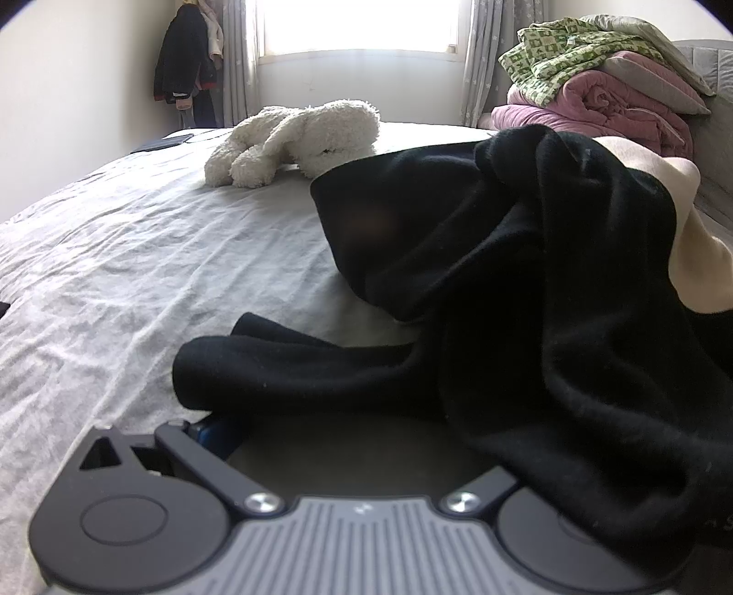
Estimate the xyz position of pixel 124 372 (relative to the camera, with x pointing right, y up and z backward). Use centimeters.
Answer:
(-12.9, -2.8, -15.2)

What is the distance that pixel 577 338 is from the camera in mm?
83

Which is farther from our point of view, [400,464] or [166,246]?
[166,246]

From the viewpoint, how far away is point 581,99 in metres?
0.602

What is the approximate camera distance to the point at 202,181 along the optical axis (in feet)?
1.545

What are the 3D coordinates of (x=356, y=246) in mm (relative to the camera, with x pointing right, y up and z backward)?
(-4, 45, -202)

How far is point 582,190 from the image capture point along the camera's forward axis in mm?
100

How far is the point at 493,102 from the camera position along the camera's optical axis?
1804 mm

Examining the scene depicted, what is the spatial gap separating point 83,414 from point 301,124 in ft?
1.285

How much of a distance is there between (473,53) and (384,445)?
2395 mm

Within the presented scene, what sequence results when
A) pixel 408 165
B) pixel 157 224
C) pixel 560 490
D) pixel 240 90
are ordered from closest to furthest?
pixel 560 490 < pixel 408 165 < pixel 157 224 < pixel 240 90

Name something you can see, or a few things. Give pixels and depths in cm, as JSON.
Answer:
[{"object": "white plush toy", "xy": [298, 141], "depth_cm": 39.3}, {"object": "grey bed sheet", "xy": [137, 274], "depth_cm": 23.8}]

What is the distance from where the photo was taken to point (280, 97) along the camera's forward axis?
201.6cm

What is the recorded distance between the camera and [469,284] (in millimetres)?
120

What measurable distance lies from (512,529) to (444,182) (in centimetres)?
15.8

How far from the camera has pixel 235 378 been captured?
0.113m

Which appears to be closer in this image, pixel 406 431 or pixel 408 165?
pixel 406 431

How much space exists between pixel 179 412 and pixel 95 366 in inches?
3.02
